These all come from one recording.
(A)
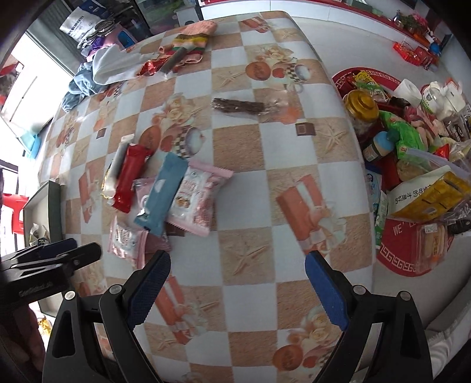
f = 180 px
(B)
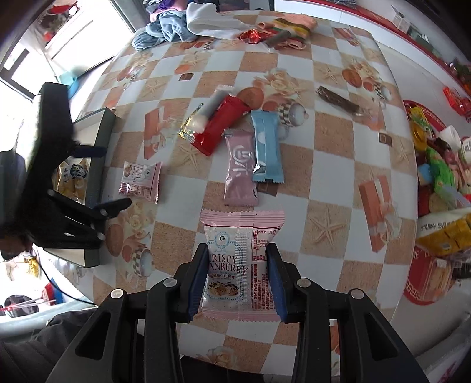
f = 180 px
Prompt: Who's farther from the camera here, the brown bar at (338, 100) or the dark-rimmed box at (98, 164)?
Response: dark-rimmed box

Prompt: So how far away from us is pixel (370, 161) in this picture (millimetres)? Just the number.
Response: 198

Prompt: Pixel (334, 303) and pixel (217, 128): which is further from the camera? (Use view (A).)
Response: pixel (217, 128)

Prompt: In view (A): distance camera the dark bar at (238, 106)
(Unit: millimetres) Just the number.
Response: 214

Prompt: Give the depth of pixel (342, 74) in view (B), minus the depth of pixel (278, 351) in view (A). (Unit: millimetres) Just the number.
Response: 53

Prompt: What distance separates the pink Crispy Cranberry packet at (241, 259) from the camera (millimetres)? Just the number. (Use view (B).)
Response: 108

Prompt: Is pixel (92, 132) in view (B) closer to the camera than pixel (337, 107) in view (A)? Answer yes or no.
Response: No.

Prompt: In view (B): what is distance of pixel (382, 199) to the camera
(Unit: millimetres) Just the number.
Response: 187

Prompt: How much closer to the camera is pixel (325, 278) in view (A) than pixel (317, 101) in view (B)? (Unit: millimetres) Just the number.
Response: 142

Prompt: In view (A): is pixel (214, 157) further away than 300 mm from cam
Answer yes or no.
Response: No.

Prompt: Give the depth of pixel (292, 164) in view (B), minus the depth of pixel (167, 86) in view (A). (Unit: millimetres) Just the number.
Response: -34

